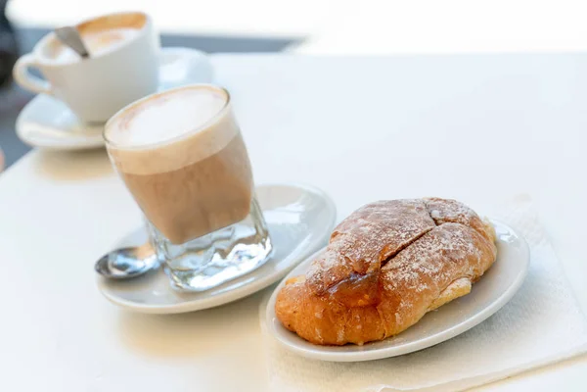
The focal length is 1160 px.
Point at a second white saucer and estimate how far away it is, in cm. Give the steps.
Position in the image: (288, 239)
Opposite edges: (115, 304), (335, 208)
Apparent size = √((335 - 115)² + (304 - 208)²) = 240 px
Actual size ≈ 14.8 cm
Depth = focal length × actual size / apparent size = 1160 × 14.8 / 240 = 71.5 cm
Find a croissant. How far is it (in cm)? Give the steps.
Position in the image: (386, 270)
Opposite edges: (281, 321), (486, 221)
Apparent size = √((486 - 281)² + (321 - 221)²) = 228 px
Actual size ≈ 12.0 cm
Depth = focal length × actual size / apparent size = 1160 × 12.0 / 228 = 61.1 cm
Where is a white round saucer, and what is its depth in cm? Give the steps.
Position in the image: (431, 320)
Opposite edges: (283, 346), (523, 277)
Apparent size = √((523 - 283)² + (346 - 277)²) = 250 px
Actual size ≈ 13.1 cm
Depth = focal length × actual size / apparent size = 1160 × 13.1 / 250 = 60.8 cm
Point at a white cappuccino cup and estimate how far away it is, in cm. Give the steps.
Position in the image: (99, 71)
Opposite edges: (21, 84), (159, 47)
Apparent size = √((159 - 21)² + (84 - 47)²) = 143 px
Actual size ≈ 11.9 cm
Depth = focal length × actual size / apparent size = 1160 × 11.9 / 143 = 96.5 cm
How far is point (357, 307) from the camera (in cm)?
59.8
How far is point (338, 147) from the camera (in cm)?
85.6
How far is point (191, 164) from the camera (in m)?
0.674
